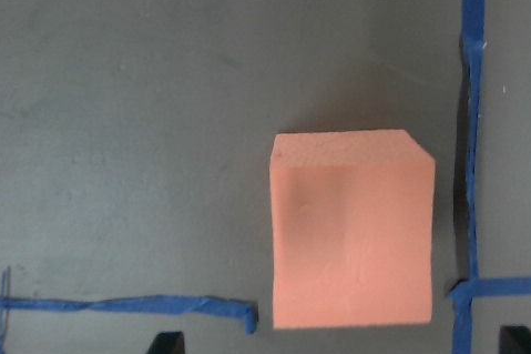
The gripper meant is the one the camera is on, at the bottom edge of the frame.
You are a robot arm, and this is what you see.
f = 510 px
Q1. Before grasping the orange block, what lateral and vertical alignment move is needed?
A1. The offset is 0.3 inches to the right and 1.7 inches up.

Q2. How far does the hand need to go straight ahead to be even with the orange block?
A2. Around 0.9 inches to go.

